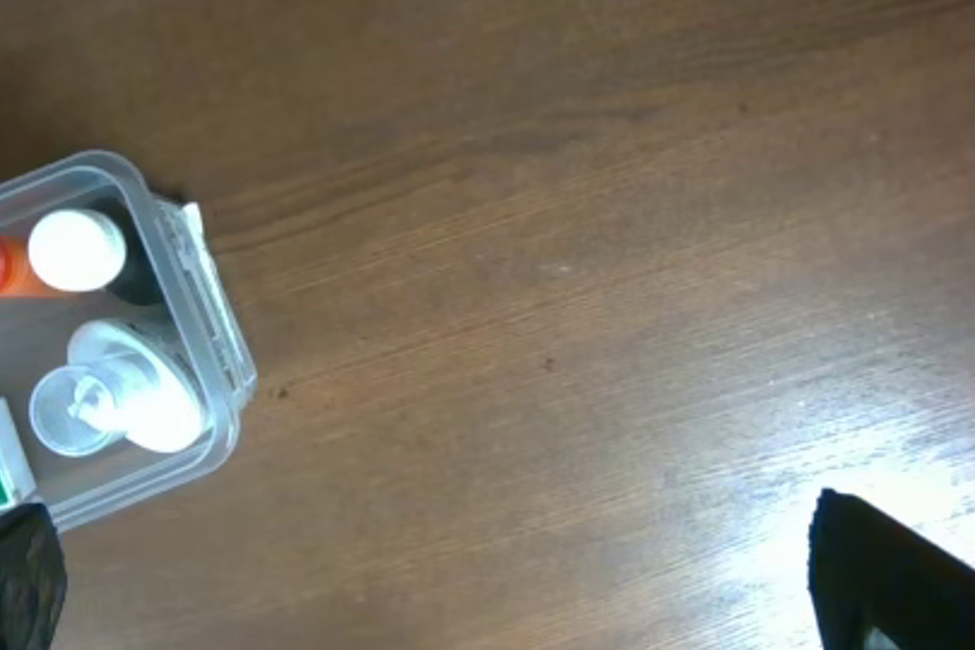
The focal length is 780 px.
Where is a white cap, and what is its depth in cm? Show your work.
Pixel: (78, 244)
Edges: (30, 250), (126, 250)
Span in pixels = 126 − 30 = 96 px
Physical span ≈ 3.3 cm
Depth = focal length × physical span ÷ span in pixels = 780 × 3.3 ÷ 96 = 26.8 cm
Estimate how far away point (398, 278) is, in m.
0.394
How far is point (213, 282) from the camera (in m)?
0.385
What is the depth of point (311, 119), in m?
0.395
